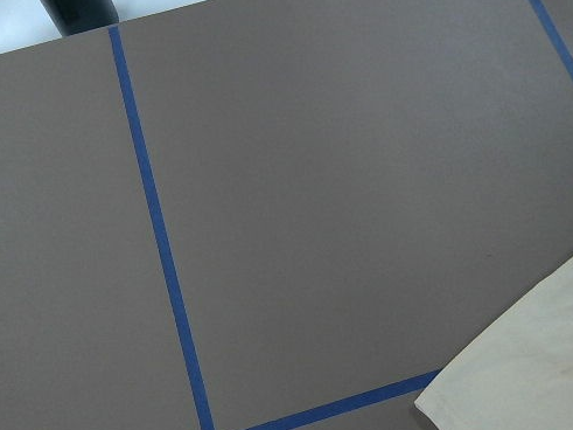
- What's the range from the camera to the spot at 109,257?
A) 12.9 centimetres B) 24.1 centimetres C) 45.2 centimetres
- C
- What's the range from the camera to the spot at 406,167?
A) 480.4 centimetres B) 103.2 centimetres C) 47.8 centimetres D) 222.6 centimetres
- C
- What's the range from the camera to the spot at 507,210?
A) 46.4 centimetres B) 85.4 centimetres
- A
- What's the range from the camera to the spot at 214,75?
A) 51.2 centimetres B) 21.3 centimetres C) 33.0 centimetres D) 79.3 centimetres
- A
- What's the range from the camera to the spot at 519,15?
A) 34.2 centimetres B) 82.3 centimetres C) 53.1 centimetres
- C
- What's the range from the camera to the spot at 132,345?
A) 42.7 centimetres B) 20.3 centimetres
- A
